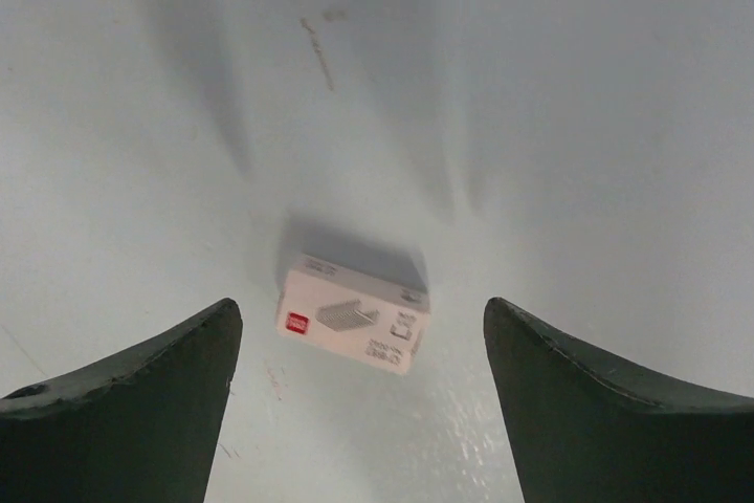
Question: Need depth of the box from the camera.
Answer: approximately 0.172 meters

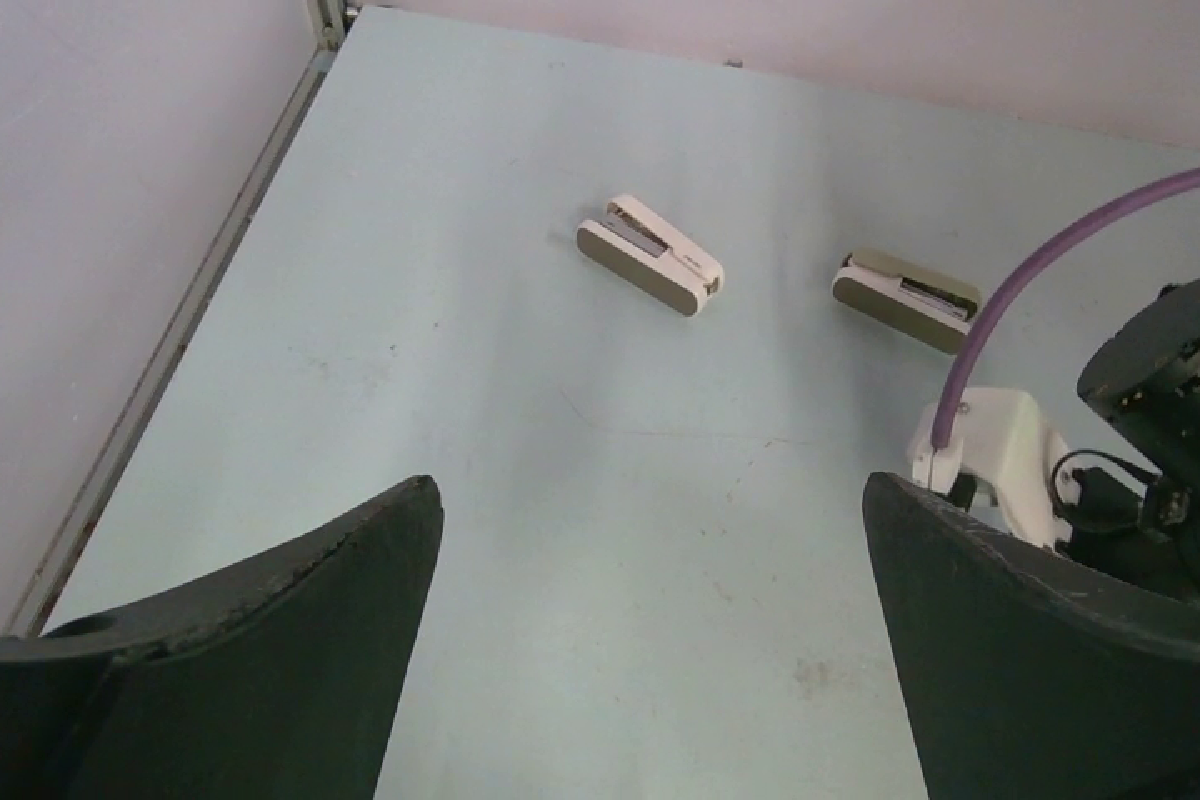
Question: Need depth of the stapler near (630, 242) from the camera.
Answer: approximately 0.499 meters

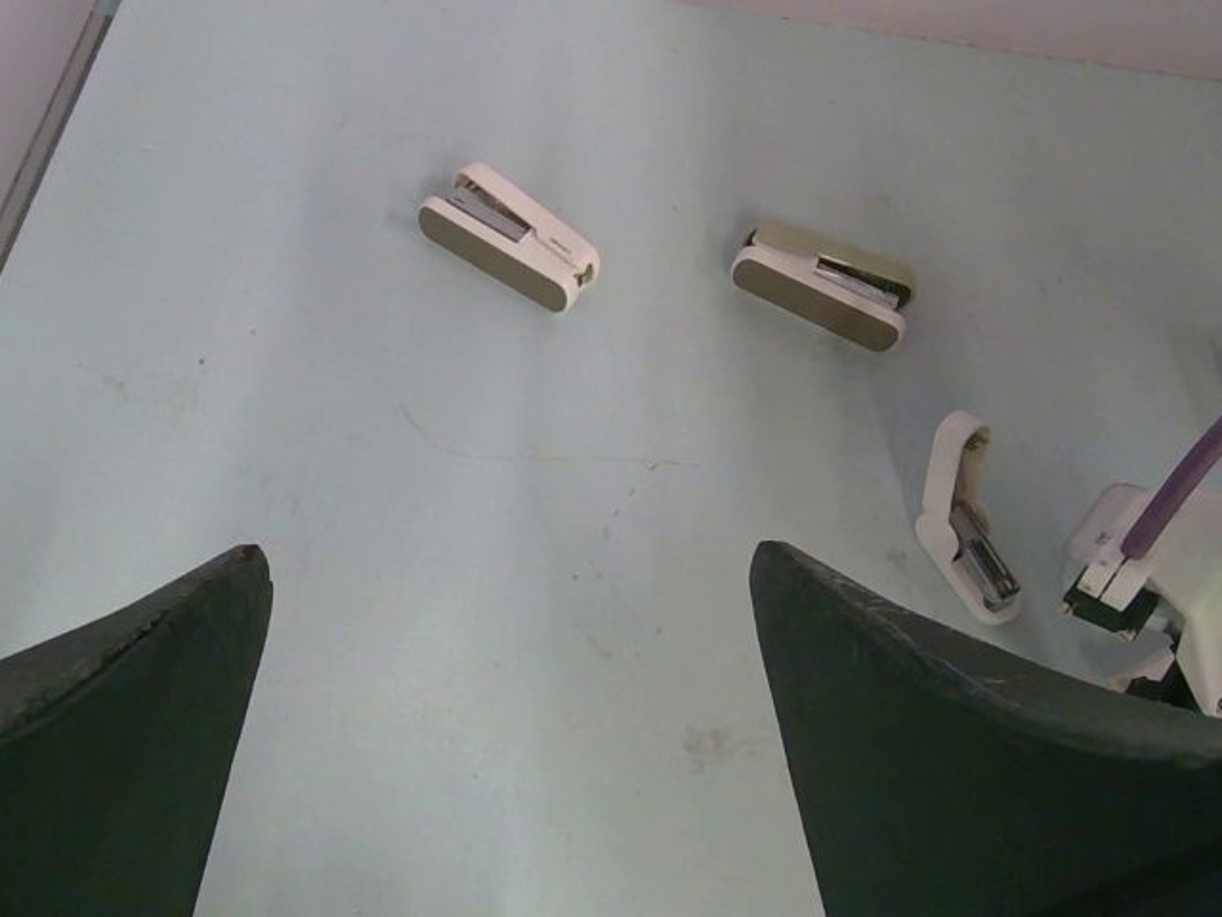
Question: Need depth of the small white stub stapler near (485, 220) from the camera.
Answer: approximately 0.472 meters

